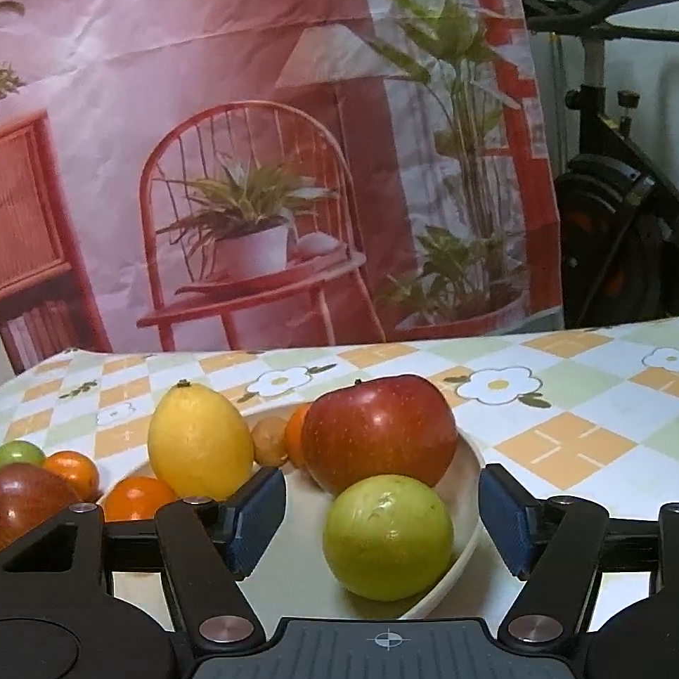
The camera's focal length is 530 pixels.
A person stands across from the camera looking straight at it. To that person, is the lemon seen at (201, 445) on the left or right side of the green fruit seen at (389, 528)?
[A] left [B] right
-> [B] right
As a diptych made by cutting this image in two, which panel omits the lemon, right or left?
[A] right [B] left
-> [A] right
